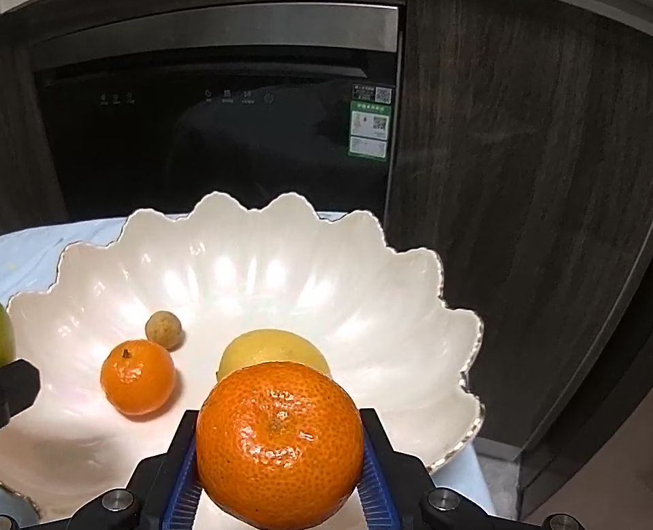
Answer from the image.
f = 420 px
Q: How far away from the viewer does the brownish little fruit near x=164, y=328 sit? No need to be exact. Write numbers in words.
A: twenty-six centimetres
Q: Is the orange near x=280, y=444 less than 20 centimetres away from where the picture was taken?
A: yes
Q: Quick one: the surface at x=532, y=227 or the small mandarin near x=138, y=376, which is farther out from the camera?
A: the surface at x=532, y=227
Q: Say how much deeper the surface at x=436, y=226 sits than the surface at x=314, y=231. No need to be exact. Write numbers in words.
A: sixteen centimetres
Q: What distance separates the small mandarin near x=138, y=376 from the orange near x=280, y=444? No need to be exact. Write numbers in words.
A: sixteen centimetres
